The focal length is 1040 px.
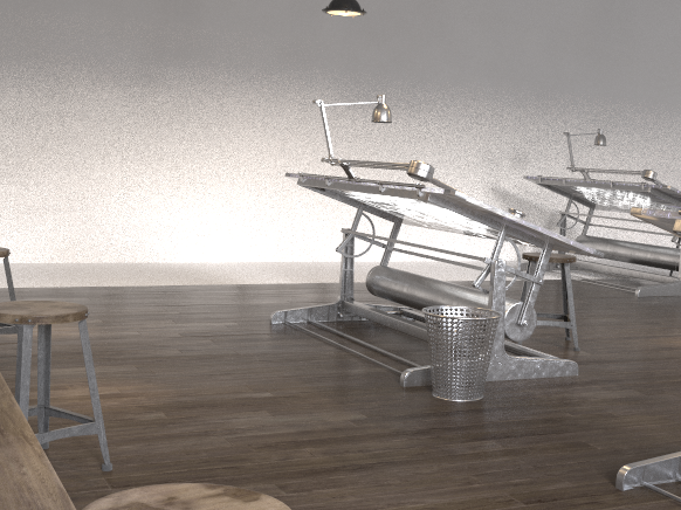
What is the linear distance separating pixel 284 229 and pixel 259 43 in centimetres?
175

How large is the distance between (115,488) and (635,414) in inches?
88.9

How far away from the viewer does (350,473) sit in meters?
3.45

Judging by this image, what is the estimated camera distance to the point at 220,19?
30.7ft

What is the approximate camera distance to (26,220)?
29.1 feet

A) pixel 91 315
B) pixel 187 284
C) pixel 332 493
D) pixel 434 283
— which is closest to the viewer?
pixel 332 493

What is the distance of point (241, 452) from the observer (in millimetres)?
3644

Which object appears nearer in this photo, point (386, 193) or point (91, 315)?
point (386, 193)

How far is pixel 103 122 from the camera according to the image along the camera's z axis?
9.04 m

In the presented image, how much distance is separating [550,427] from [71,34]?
6226 millimetres

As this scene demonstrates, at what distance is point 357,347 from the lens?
5.63m

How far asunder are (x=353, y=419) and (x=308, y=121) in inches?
236

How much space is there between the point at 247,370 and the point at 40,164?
4619 millimetres

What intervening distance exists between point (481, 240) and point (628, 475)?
7420 millimetres

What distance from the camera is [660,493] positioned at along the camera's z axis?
3.34 meters

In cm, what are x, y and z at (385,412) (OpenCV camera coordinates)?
(19, 64, 427)

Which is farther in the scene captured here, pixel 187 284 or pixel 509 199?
pixel 509 199

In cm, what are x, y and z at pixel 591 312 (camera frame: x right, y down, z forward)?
(178, 41, 730)

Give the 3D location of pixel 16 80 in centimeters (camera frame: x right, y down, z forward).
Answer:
(-270, -146, 872)

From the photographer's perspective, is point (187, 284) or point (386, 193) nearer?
point (386, 193)

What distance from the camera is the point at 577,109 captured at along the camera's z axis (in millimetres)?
11066

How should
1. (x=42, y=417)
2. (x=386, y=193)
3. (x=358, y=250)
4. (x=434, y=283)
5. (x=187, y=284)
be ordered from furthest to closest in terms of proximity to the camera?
(x=358, y=250) → (x=187, y=284) → (x=434, y=283) → (x=386, y=193) → (x=42, y=417)

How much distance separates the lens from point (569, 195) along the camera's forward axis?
997 centimetres
